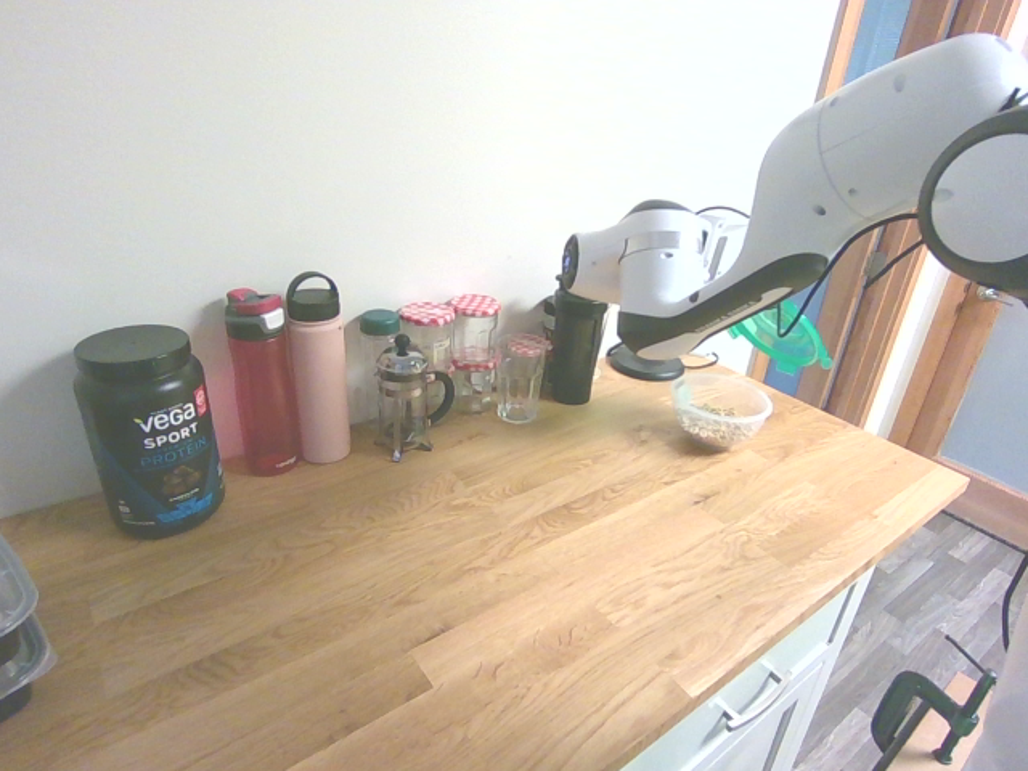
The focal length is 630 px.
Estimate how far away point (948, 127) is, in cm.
41.4
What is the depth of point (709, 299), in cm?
61.5
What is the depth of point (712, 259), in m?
0.839
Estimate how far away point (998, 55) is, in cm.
39.6
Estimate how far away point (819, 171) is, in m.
0.482
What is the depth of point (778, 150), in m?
0.520
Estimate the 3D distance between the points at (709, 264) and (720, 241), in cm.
3.2
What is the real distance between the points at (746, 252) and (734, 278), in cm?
2.7
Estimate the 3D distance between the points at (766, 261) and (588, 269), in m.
0.246
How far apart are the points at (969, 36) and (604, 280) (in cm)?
41.5
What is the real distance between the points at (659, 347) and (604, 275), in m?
0.125
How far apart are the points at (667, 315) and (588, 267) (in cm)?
13.0
